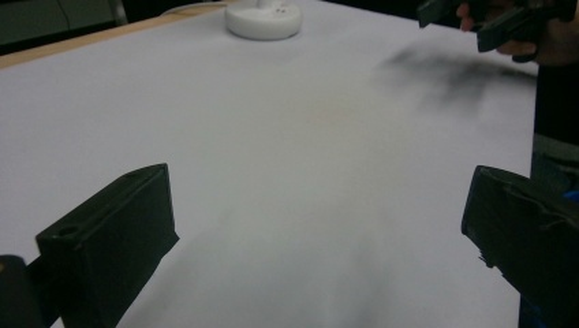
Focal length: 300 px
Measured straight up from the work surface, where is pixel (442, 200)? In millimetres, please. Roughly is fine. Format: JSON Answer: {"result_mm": 0}
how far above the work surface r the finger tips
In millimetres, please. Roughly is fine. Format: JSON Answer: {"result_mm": 75}
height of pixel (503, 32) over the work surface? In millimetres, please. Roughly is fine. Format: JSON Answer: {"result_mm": 75}
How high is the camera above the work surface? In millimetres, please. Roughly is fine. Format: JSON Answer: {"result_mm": 157}
